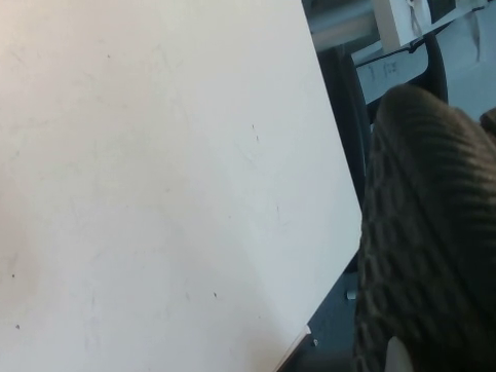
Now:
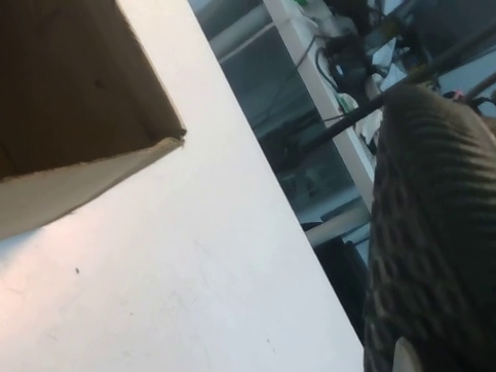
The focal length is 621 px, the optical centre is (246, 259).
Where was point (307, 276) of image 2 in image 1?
[302, 70]
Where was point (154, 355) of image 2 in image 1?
[129, 108]
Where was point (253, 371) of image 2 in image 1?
[231, 153]
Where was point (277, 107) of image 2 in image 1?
out of view
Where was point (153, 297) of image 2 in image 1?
[134, 45]
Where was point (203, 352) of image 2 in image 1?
[182, 121]
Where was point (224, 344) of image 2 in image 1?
[205, 118]
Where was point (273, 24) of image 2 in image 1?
out of view
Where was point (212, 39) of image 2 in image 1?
out of view
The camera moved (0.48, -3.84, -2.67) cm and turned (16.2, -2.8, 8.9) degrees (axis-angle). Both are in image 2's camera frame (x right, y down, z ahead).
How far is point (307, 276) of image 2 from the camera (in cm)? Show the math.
Same point in image 1: (302, 70)
Lens distortion: small
With the camera's turn undone = (302, 70) rotated by (-16.2, 2.8, -8.9) degrees = (314, 242)
Disparity in y = 242 - 276 = -34 px
Pixels from centre = 242 - 259 = -17 px
Depth = (focal length * move down - pixels from centre * move ahead) / disparity = (621 * (-3.84) - (-17) * (-2.67)) / (-34) = (-2384.64 - 45.39) / (-34) = -2430.03 / (-34) = 71.5 cm
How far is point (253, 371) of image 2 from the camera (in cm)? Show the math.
Same point in image 1: (231, 153)
Lens distortion: small
With the camera's turn undone = (231, 153) rotated by (-16.2, 2.8, -8.9) degrees = (259, 330)
Disparity in y = 330 - 371 = -41 px
Pixels from centre = 330 - 259 = 71 px
Depth = (focal length * move down - pixels from centre * move ahead) / disparity = (621 * (-3.84) - 71 * (-2.67)) / (-41) = (-2384.64 - (-189.57)) / (-41) = -2195.07 / (-41) = 53.5 cm
